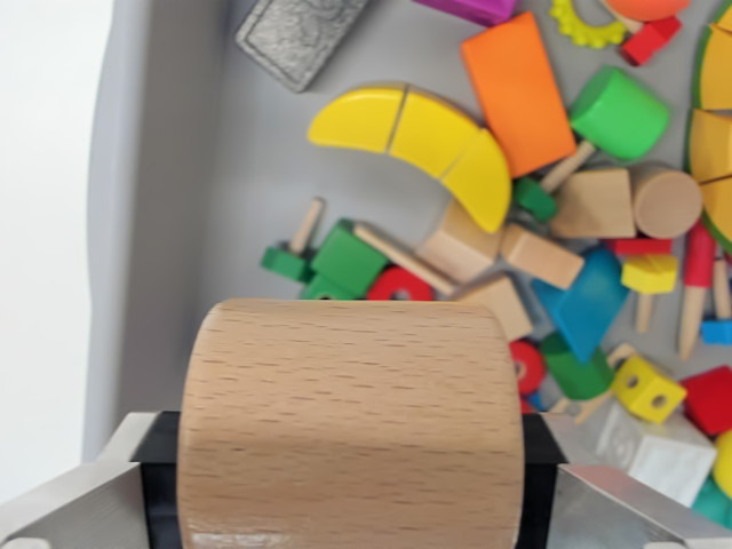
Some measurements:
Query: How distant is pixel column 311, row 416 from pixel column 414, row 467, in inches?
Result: 0.7in
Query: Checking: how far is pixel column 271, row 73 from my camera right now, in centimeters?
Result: 35.3cm
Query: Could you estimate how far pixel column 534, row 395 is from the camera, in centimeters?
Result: 44.0cm
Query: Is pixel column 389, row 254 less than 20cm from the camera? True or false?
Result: false
